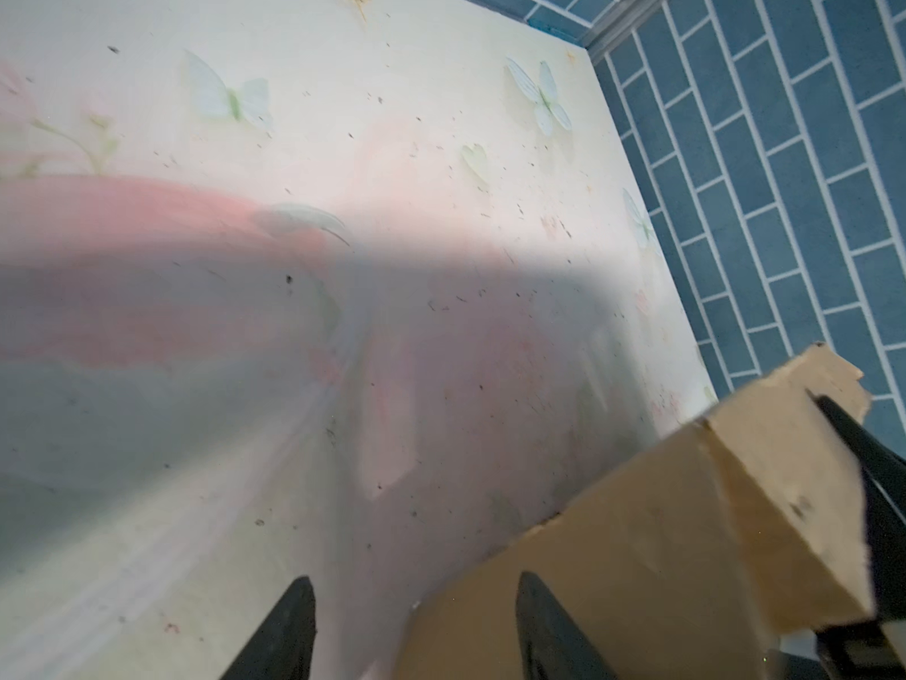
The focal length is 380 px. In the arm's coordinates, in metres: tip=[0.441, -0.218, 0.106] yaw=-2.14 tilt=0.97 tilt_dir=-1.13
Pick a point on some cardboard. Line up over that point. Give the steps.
Cardboard: at (759, 493)
Spot straight below the gripper: (272, 554)
Gap right in the picture ≈ 0.063 m
Gap up in the picture ≈ 0.020 m
Picture right, in the arm's axes = (cos(yaw), sin(yaw)) = (cos(-2.14), sin(-2.14)) = (-0.539, -0.842)
Picture up, in the arm's axes = (-sin(yaw), cos(yaw)) = (0.842, -0.539)
Move = gap right × picture right + gap up × picture up = 0.063 × (-0.539, -0.842) + 0.020 × (0.842, -0.539) = (-0.017, -0.064) m
New position = tip + move = (0.441, -0.218) + (-0.017, -0.064) = (0.424, -0.282) m
Distance to move = √((-0.017)² + (-0.064)²) = 0.066 m
Lined up already (within 0.02 m)? 0.066 ≥ 0.02, so no
